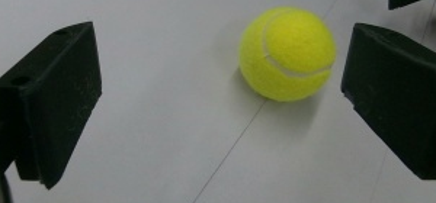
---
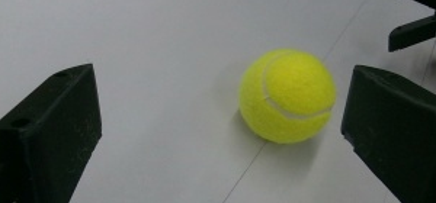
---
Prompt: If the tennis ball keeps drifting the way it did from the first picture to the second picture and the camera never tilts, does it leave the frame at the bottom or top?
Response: Bottom.

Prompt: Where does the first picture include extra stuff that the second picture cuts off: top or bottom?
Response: Bottom.

